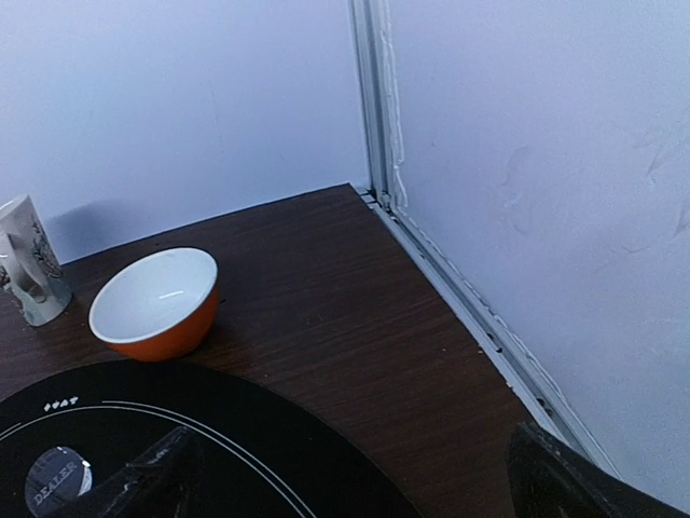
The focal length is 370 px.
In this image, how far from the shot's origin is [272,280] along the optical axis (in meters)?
0.35

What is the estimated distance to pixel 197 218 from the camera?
489 mm

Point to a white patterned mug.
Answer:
[27, 264]

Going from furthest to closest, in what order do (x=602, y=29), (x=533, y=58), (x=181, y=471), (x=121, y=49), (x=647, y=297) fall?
(x=121, y=49)
(x=533, y=58)
(x=647, y=297)
(x=602, y=29)
(x=181, y=471)

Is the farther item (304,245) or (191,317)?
(304,245)

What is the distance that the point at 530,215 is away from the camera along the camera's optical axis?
0.838ft

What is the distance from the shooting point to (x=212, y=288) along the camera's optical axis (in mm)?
257

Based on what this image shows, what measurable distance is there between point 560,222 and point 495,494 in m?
0.18

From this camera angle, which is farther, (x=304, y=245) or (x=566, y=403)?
(x=304, y=245)

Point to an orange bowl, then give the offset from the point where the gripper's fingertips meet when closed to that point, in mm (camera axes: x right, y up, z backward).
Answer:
[154, 303], offset (-177, 12, -203)

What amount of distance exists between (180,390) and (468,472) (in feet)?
0.68

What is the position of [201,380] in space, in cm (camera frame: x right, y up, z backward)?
(-11.2, -9.3, -24.9)

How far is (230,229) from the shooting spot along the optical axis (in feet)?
1.47

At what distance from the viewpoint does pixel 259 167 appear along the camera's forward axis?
1.584ft

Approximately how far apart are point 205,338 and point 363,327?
135 mm

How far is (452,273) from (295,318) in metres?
0.19

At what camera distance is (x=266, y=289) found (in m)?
0.34

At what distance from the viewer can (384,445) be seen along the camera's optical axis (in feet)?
0.65

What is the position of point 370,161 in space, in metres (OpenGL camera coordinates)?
(0.029, 0.136, -0.515)
